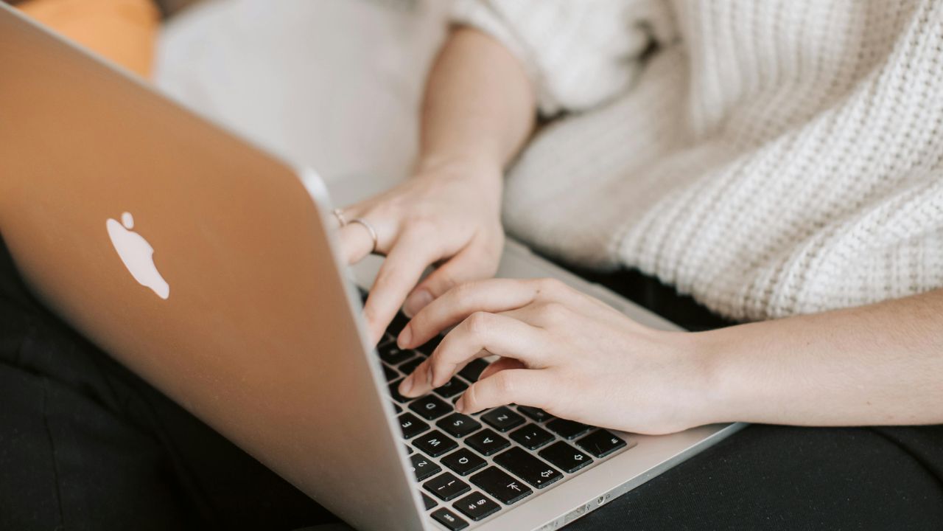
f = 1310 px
The black keyboard key at pixel (528, 467) is how far from the camera? Tell me briefly.
53 cm from the camera.
The spot at pixel (516, 119) is how far from the camera? Tell me briefly.
77 cm from the camera.
The spot at pixel (754, 203) is how far from the camera? Tell me briefly.
63 cm from the camera.
The spot at pixel (748, 438) is how far from the camera? Tell me briefly.
56 cm from the camera.
The spot at pixel (96, 70) is how far from the camera? Tell me briefly.
44 cm from the camera.
how far the spot at pixel (516, 119) from the black keyboard key at pixel (528, 467)
Tell me briefly.
About 29 cm apart.
